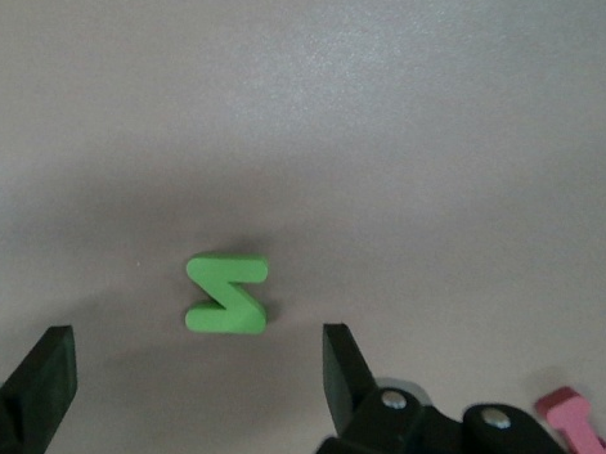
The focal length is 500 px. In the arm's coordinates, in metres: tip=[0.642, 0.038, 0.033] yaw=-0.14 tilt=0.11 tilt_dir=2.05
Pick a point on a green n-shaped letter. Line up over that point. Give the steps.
Green n-shaped letter: at (233, 310)
Going straight down, the gripper lands at: (209, 306)
Offset right in the picture ≈ 0.010 m
Offset up in the picture ≈ -0.002 m
Picture right, in the arm's axes = (cos(yaw), sin(yaw)) = (cos(-0.14), sin(-0.14)) = (0.990, -0.140)
Picture up, in the arm's axes = (-sin(yaw), cos(yaw)) = (0.140, 0.990)
Move = offset right · picture right + offset up · picture up = 0.010 · (0.990, -0.140) + (-0.002) · (0.140, 0.990) = (0.010, -0.003) m
Goal = tip + move = (0.642, 0.038) + (0.010, -0.003) = (0.652, 0.035) m
Distance to move = √(0.010² + (-0.003)²) = 0.010 m
Lined up already (within 0.02 m)? 0.010 < 0.02, so yes
